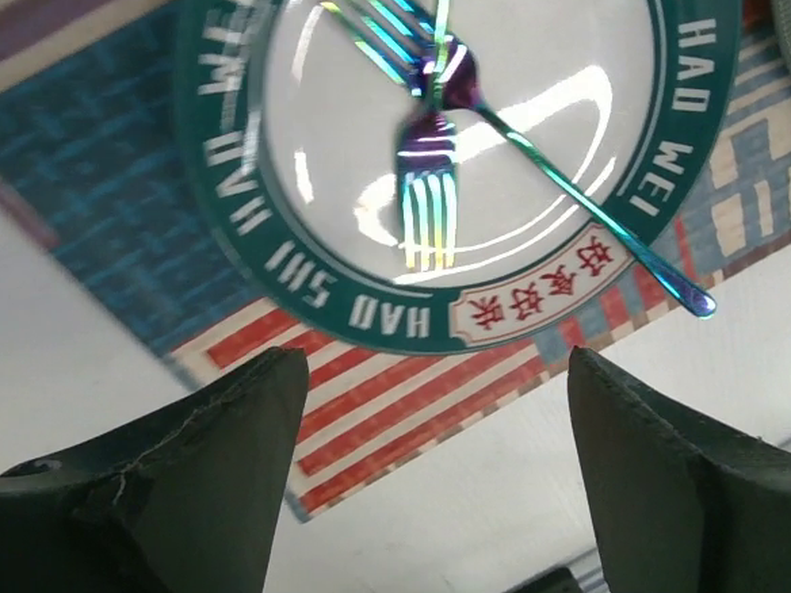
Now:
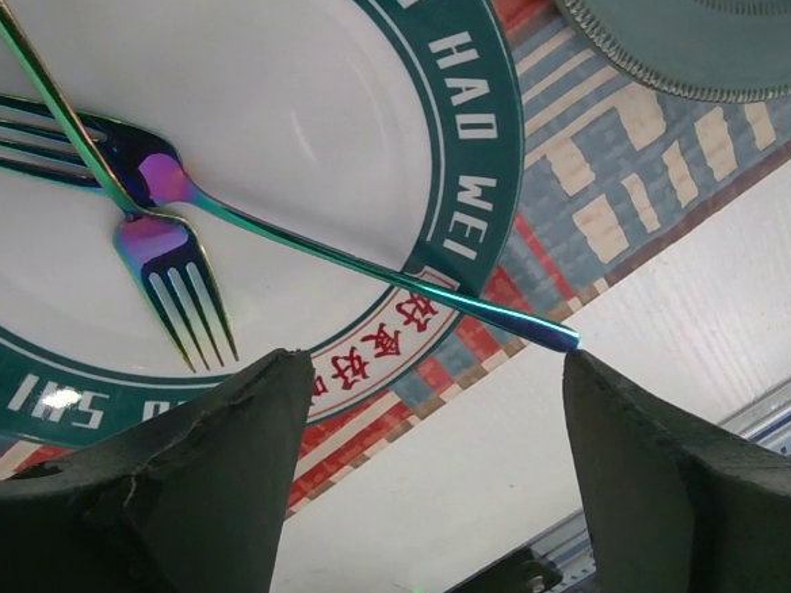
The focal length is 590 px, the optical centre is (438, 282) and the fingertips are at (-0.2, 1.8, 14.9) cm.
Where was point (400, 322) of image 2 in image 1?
[577, 266]
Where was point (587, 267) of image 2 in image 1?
[711, 257]
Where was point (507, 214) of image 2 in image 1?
[691, 179]
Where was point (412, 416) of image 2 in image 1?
[544, 372]
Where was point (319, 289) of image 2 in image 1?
[527, 220]
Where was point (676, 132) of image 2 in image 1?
out of view
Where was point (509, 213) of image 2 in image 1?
[694, 179]
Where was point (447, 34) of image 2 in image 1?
[697, 19]
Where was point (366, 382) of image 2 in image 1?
[536, 317]
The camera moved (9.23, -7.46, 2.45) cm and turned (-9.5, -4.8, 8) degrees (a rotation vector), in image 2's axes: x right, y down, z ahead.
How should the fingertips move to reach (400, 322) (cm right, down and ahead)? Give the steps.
Match in image 1: (577, 266)
Lens distortion: small
Without the rotation = (577, 266) rotated by (9.5, 4.8, -8) degrees = (623, 142)
Disparity in x = 623 − 400 = 223 px
Pixels from centre = 623 − 438 = 185 px
Depth = (focal length × move right − pixels from centre × move ahead) ÷ disparity = (590 × 9.23 − 185 × 2.45) ÷ 223 = (5445.7 − 453.25) ÷ 223 = 4992.45 ÷ 223 = 22.4 cm
Right of the camera = (x − centre x) × depth ÷ focal length = (400 − 438) × 22.4 ÷ 590 = -1.4 cm
Down from the camera = (y − centre y) × depth ÷ focal length = (322 − 282) × 22.4 ÷ 590 = 1.5 cm
Offset = (right, down, depth) − fingertips = (-1.4, 1.5, 22.4) − (-0.2, 1.8, 14.9) = (-1.2, -0.3, 7.5) cm
Between the fingers? no
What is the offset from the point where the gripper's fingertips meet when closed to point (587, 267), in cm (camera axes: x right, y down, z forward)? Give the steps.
Match in image 1: (711, 257)
Lens distortion: small
Without the rotation = (711, 257) rotated by (9.5, 4.8, -8) degrees = (768, 110)
Disparity in x = 768 − 587 = 181 px
Pixels from centre = 768 − 438 = 330 px
Depth = (focal length × move right − pixels from centre × move ahead) ÷ disparity = (590 × 9.23 − 330 × 2.45) ÷ 181 = (5445.7 − 808.5) ÷ 181 = 4637.2 ÷ 181 = 25.6 cm
Right of the camera = (x − centre x) × depth ÷ focal length = (587 − 438) × 25.6 ÷ 590 = 6.5 cm
Down from the camera = (y − centre y) × depth ÷ focal length = (267 − 282) × 25.6 ÷ 590 = -0.7 cm
Offset = (right, down, depth) − fingertips = (6.5, -0.7, 25.6) − (-0.2, 1.8, 14.9) = (6.7, -2.5, 10.7) cm
Between the fingers? no
